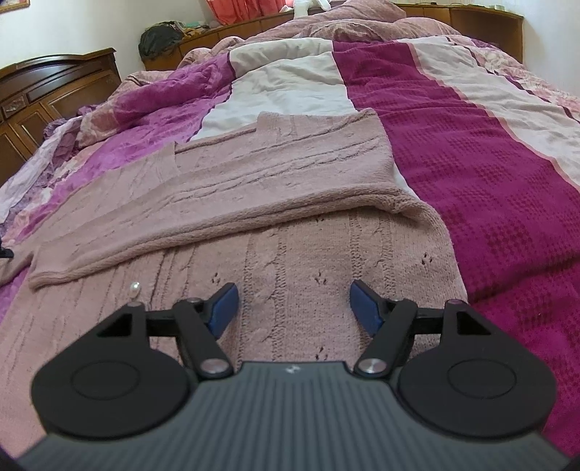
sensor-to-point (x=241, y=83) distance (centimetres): 61.9
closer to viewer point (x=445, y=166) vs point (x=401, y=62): point (x=445, y=166)
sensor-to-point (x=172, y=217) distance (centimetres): 22.5
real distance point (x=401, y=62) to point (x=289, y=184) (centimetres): 47.1
